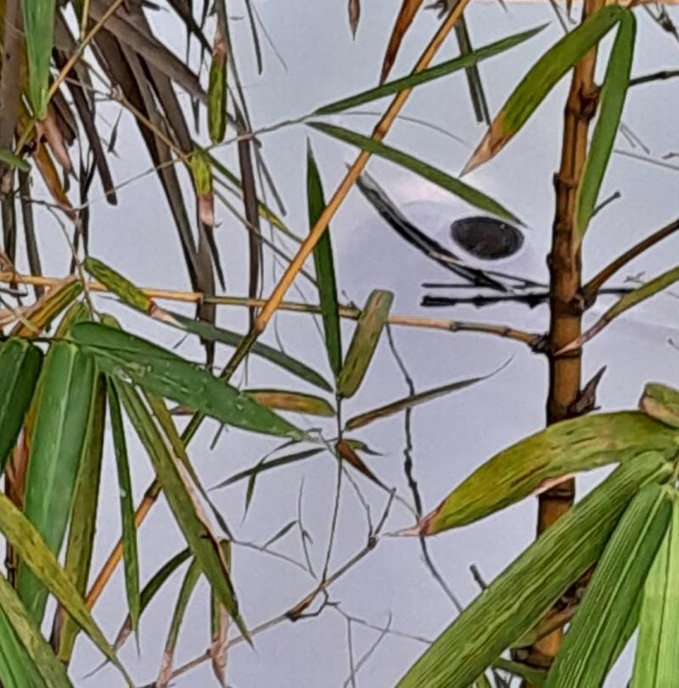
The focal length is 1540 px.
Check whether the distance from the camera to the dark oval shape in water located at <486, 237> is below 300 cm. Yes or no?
Yes.
